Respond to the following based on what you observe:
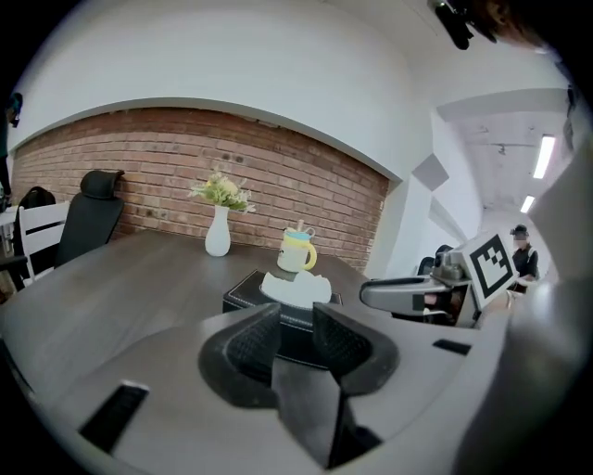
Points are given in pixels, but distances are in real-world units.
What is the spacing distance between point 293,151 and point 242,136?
0.288m

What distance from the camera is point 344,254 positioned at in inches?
39.51

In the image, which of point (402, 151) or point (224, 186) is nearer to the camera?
point (224, 186)

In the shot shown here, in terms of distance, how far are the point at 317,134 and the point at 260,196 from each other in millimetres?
454

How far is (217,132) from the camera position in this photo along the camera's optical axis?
56.5 centimetres

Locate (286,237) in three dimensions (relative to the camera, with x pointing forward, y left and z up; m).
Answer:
(0.564, 0.040, 0.004)

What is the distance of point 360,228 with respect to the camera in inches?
39.34

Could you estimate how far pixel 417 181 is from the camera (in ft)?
2.739

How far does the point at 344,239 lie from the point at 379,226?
359 mm

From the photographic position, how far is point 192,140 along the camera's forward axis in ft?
1.752

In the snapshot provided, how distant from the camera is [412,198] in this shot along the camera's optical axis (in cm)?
85.3

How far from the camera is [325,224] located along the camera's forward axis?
893 mm

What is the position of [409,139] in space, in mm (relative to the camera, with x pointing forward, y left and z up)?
(787, -884, 776)

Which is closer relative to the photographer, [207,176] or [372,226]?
[207,176]

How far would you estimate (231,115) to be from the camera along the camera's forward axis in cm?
55.9

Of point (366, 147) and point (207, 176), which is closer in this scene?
point (207, 176)

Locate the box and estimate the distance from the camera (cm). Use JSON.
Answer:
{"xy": [244, 294], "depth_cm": 21.5}

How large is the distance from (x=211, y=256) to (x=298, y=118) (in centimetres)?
74.9
